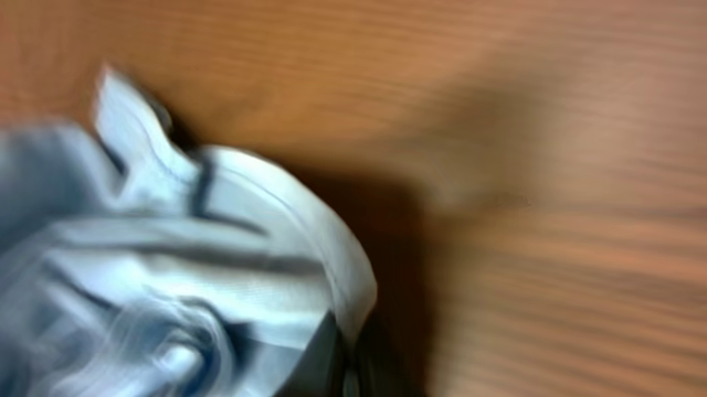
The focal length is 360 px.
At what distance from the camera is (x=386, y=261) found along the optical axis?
0.504 feet

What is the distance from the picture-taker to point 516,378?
0.14 meters

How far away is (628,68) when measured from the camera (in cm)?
11.7

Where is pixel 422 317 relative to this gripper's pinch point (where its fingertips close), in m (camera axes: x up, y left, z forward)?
(-0.016, -0.031, 0.056)

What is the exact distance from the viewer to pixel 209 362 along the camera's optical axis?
0.16 meters

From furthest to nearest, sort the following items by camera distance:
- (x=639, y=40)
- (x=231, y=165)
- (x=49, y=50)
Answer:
(x=49, y=50), (x=231, y=165), (x=639, y=40)

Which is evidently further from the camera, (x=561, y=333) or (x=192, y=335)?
(x=192, y=335)

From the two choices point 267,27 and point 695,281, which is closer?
point 695,281

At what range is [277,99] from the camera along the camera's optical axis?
0.16m

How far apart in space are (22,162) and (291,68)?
0.16m

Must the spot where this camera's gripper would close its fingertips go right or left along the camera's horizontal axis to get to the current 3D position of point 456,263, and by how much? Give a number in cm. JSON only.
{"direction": "right", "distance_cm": 4.3}

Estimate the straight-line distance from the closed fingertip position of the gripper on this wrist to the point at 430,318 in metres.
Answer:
0.07

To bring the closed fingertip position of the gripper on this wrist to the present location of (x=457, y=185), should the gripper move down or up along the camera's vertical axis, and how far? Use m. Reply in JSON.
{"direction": "up", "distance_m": 0.039}

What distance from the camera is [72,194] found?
0.629ft

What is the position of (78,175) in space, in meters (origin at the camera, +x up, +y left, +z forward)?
(0.011, 0.145, 0.190)

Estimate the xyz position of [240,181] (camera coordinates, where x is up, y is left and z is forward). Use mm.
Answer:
(7, 49, 159)

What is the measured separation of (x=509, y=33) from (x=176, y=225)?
0.16 metres

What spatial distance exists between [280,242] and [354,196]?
0.04m

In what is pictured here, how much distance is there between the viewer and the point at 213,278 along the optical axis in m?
0.16

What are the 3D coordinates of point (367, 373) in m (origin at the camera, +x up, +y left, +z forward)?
(-0.030, -0.003, 0.061)

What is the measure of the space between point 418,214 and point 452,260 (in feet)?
0.07

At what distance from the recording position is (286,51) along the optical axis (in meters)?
0.16

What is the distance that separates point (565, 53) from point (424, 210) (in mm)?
74

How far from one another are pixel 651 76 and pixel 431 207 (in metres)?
0.08

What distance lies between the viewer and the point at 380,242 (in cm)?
15.3

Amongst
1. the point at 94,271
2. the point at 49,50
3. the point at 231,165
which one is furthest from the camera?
the point at 49,50

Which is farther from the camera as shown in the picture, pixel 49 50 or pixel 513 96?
pixel 49 50
